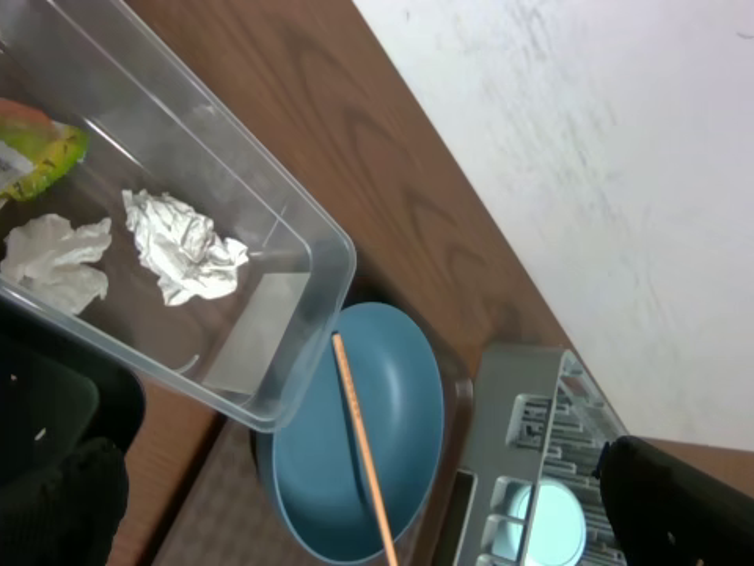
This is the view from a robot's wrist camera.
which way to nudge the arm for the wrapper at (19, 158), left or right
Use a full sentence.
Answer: Measured against the claw, the wrapper at (19, 158) lies left.
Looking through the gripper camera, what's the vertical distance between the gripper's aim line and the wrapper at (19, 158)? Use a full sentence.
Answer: Seen from the wrist camera, the wrapper at (19, 158) sits off the gripper axis vertically, at 2 cm up.
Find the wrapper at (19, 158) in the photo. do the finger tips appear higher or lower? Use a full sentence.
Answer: The finger tips are lower in the photo.
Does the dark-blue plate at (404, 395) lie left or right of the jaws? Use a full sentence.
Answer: Relative to the end effector, the dark-blue plate at (404, 395) falls on the right.
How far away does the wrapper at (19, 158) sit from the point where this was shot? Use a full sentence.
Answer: Relative to the camera, the wrapper at (19, 158) sits at a depth of 25 cm.
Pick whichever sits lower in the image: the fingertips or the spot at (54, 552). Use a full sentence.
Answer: The spot at (54, 552) is lower in the image.
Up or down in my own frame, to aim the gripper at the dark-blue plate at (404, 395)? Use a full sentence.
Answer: To aim directly at the dark-blue plate at (404, 395), the end effector must shift, in its own frame, down.
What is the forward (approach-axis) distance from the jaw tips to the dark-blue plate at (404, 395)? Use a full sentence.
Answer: The along-axis distance from the fingertips to the dark-blue plate at (404, 395) works out to 33 cm.
